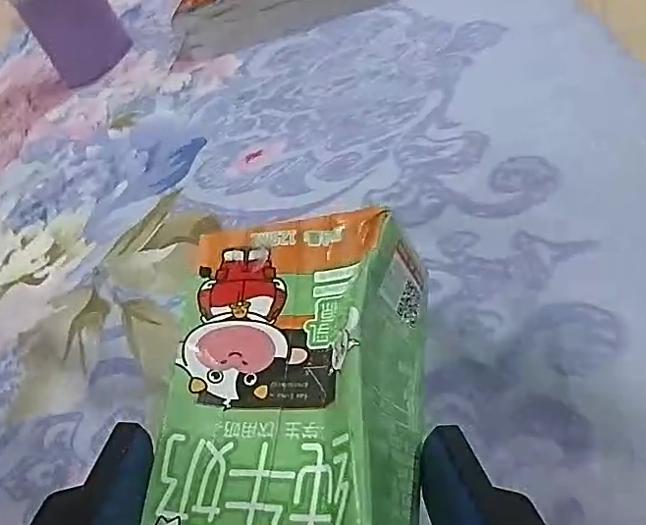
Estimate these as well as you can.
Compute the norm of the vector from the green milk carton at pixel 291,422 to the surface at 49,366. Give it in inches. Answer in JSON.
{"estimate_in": 5.9}
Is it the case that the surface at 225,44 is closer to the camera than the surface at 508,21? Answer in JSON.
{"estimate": false}
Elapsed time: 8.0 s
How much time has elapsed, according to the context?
The elapsed time is 8.0 s.
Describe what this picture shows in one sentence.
A green and orange milk carton with an upside-down cartoon cow sits between two dark gripper fingers above a floral-patterned cloth, with a purple object and part of another item near the top edge.
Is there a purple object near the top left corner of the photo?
Yes, there is a purple object near the top left corner.
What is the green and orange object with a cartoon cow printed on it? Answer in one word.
Carton
